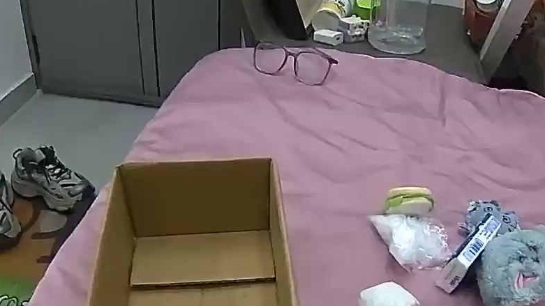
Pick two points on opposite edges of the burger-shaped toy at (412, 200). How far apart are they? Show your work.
True span: about 5.3 cm
Edge pixels: (385, 199), (433, 202)
Span in pixels = sqrt((433 - 385)^2 + (202 - 199)^2) = 48 px
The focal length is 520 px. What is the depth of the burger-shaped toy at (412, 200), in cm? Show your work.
Depth = focal length * true span / span in pixels = 520 * 5.3 / 48 = 57.4 cm
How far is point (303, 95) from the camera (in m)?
0.75
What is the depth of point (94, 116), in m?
1.53
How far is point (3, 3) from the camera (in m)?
1.31
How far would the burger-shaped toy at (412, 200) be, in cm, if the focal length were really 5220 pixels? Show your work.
Depth = focal length * true span / span in pixels = 5220 * 5.3 / 48 = 576.4 cm
